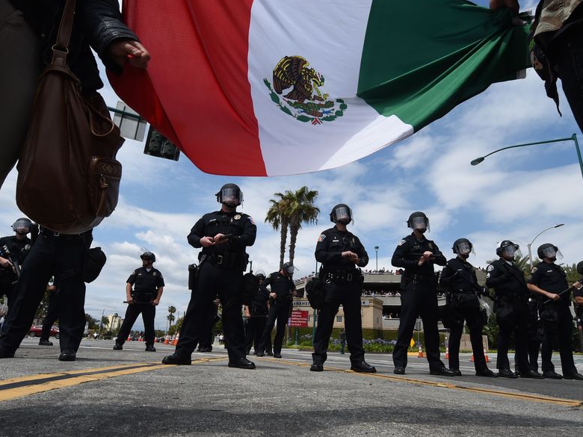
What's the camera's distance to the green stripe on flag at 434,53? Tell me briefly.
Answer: The green stripe on flag at 434,53 has a depth from the camera of 2.05 meters.
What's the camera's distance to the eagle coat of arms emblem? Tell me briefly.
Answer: The eagle coat of arms emblem has a depth from the camera of 2.00 meters.
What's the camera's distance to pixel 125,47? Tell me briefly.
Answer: Pixel 125,47 has a depth from the camera of 1.34 meters.
